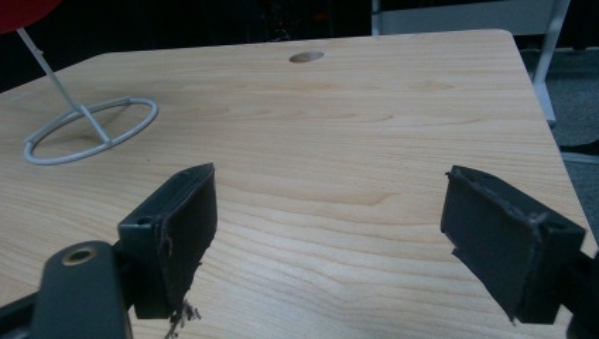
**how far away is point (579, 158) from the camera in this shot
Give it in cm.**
100.6

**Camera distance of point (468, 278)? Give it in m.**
0.137

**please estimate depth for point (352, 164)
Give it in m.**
0.217

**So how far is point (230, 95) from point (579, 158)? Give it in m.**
1.200

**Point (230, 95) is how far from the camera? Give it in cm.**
35.9

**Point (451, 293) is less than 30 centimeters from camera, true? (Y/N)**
Y

